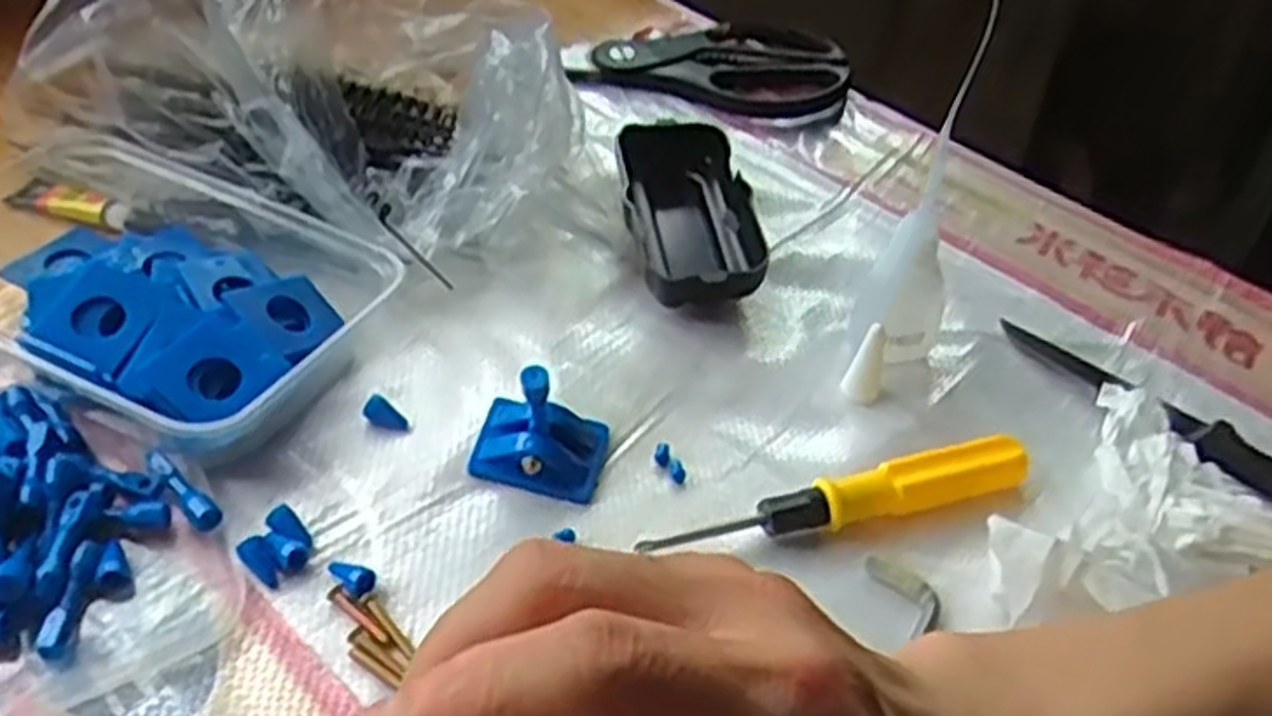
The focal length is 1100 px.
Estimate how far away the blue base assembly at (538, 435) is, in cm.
38.1
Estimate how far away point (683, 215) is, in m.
0.46
